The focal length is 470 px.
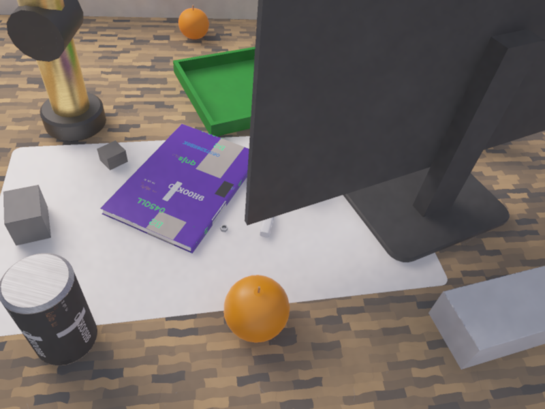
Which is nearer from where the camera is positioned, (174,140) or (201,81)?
(174,140)

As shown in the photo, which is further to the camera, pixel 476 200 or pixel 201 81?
pixel 201 81

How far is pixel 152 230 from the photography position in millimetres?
618

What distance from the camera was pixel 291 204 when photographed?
553mm

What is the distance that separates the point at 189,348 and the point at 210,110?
0.436 meters

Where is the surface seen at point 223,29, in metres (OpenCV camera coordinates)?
(-0.108, -0.380, 1.012)

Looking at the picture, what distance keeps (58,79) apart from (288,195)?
39.3 cm

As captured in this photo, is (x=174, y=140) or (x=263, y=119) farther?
(x=174, y=140)

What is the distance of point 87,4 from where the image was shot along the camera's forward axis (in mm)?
983

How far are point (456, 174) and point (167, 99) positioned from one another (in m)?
0.501

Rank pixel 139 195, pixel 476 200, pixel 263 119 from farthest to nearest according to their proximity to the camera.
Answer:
pixel 476 200
pixel 139 195
pixel 263 119

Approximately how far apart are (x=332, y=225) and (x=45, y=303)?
38.8cm

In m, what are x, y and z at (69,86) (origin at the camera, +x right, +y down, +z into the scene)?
(-0.300, -0.174, 0.687)

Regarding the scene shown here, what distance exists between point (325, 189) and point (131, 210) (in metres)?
0.269

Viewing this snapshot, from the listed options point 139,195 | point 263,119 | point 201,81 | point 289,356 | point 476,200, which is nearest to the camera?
point 263,119

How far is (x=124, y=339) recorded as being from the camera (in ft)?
1.734

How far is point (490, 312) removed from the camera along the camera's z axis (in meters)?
0.532

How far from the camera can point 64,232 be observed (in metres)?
0.620

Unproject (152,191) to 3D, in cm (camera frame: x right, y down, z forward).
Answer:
(-17.2, -1.9, 66.5)

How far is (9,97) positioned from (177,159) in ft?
1.105

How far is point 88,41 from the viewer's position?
93.4 cm

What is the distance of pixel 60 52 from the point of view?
625 mm

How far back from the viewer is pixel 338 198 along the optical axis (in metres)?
0.705
